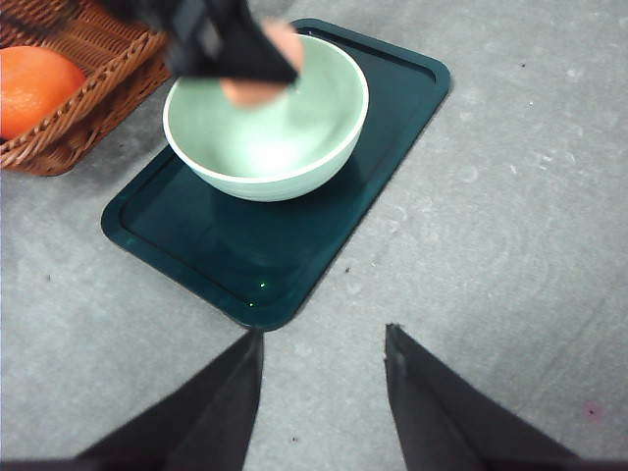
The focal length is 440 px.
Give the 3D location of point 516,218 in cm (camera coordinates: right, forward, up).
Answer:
(13.4, 30.7, 1.1)

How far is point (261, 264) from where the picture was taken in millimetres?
298

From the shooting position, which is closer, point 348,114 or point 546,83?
point 348,114

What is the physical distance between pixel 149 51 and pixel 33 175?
136 millimetres

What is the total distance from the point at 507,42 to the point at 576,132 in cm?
11.1

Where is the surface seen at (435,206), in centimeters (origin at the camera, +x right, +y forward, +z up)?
(8.0, 31.6, 2.0)

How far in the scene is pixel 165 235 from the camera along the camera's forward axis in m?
0.315

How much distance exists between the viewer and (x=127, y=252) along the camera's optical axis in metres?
0.314

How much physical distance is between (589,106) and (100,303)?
39.0 cm

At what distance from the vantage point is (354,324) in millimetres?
278

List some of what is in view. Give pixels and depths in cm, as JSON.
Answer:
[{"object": "bowl", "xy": [266, 129], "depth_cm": 34.0}, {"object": "tray", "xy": [295, 255], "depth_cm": 30.0}]

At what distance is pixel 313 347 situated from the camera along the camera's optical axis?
0.272 m

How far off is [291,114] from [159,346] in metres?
0.191

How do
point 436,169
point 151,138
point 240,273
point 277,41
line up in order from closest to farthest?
point 277,41, point 240,273, point 436,169, point 151,138

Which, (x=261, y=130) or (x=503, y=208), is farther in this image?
(x=261, y=130)

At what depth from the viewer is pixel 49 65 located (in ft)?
1.053

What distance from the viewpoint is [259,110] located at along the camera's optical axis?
0.338 meters

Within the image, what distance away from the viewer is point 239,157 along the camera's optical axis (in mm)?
330
